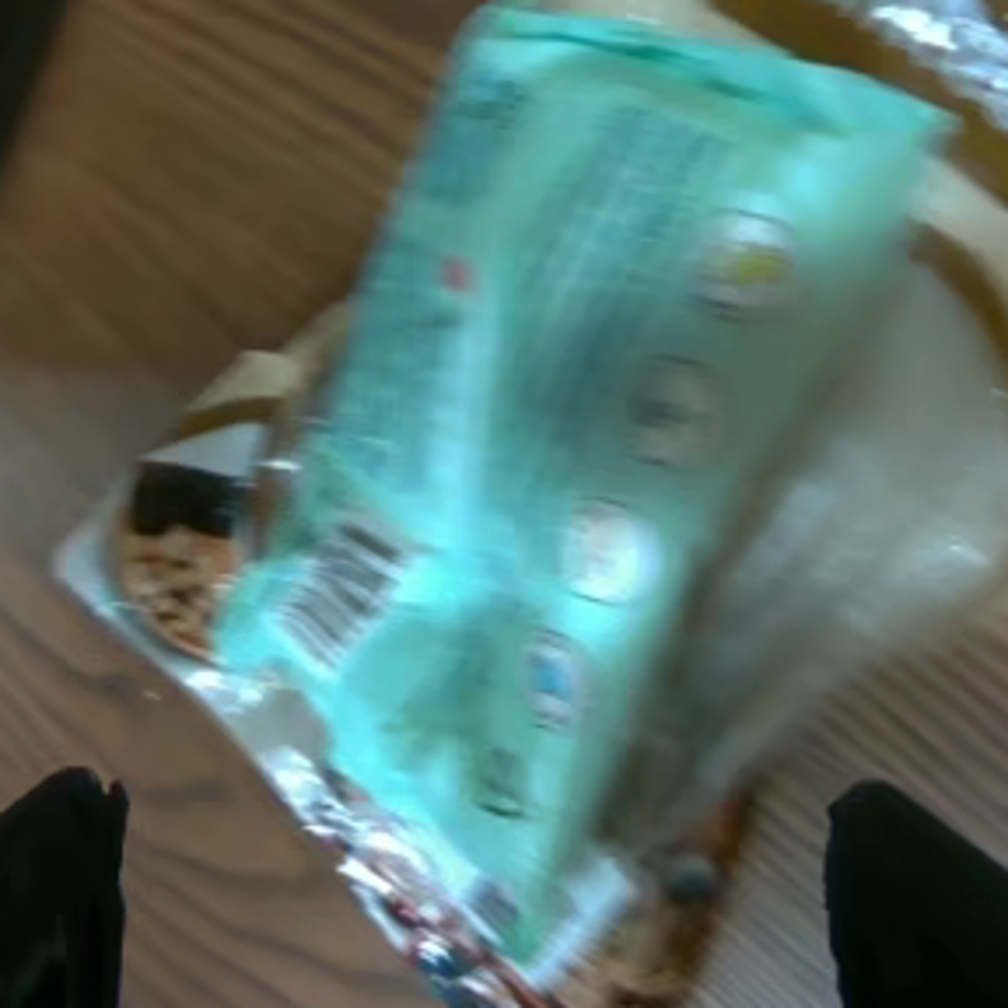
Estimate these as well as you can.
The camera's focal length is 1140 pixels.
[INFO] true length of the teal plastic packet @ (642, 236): 12.1 cm.
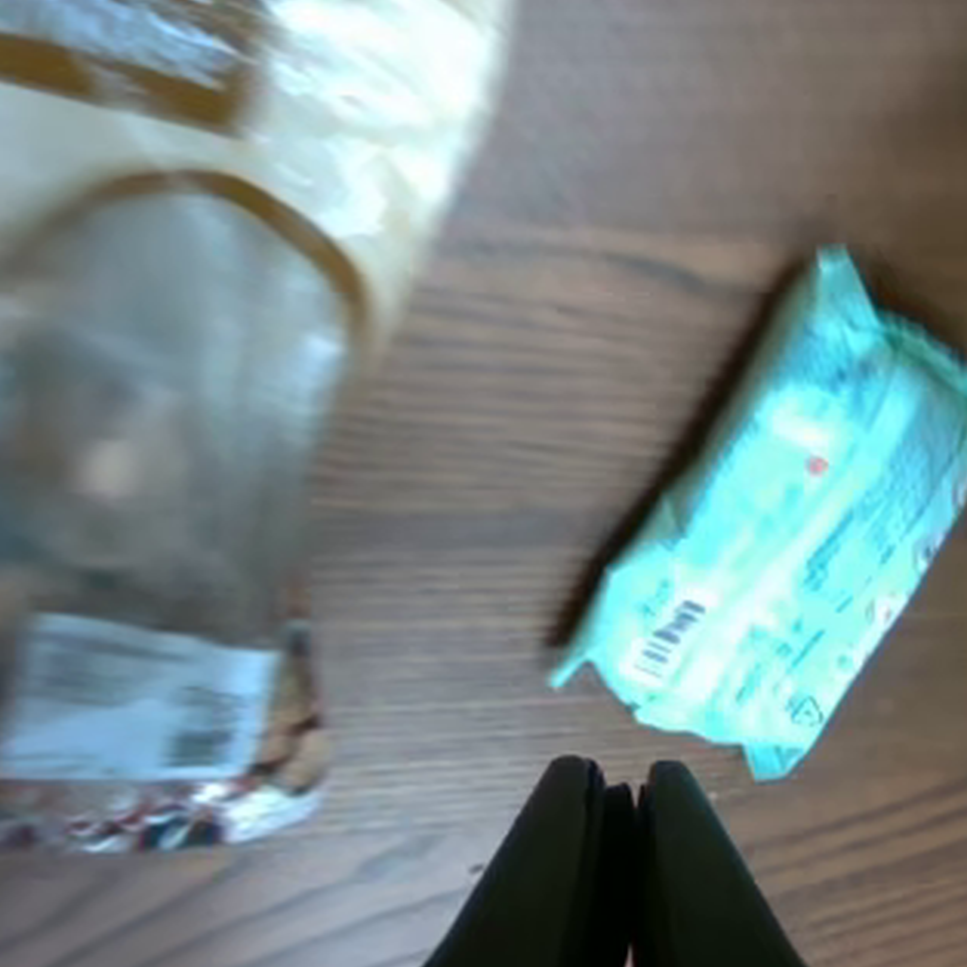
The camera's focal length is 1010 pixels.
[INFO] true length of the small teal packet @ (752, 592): 12.7 cm.
